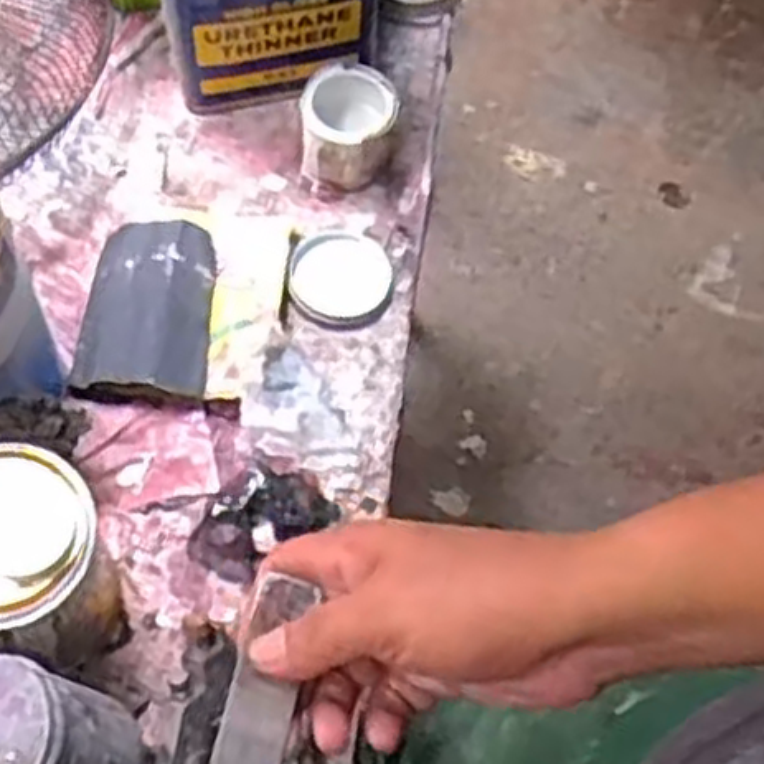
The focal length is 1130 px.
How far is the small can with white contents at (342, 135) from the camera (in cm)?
88.3
